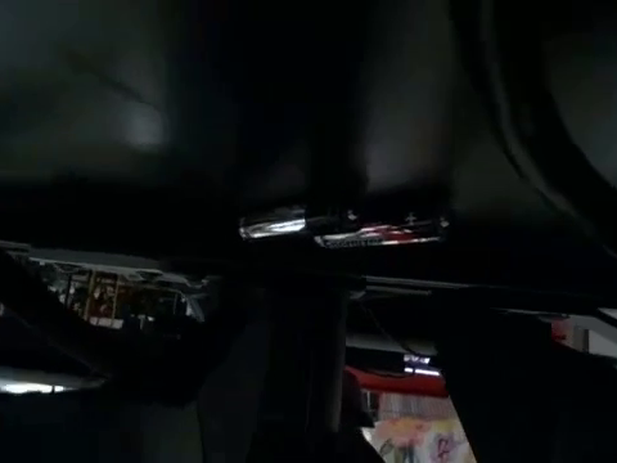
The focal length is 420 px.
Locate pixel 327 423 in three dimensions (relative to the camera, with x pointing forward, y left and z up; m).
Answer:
(0.141, -0.006, -0.065)

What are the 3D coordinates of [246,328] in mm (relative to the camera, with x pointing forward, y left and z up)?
(80, 12, -19)

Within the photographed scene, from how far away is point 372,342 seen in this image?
0.446 meters

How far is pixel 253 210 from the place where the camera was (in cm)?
11.9

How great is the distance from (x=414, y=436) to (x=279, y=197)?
6.581 feet

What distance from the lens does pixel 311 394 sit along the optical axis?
133 millimetres

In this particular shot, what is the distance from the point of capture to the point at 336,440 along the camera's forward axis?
152 millimetres

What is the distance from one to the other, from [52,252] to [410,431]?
197.8 centimetres

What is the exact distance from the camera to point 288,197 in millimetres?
107

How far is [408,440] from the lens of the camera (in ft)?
5.998

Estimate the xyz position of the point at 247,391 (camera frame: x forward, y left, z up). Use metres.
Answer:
(0.085, 0.013, -0.033)

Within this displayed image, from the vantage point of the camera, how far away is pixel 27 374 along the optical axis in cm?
46.4

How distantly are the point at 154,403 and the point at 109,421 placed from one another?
11mm

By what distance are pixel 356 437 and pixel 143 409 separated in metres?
0.145

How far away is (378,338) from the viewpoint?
0.444 m

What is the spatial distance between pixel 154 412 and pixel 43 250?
0.117m

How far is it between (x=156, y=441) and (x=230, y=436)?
31mm

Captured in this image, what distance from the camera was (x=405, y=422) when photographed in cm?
182.8
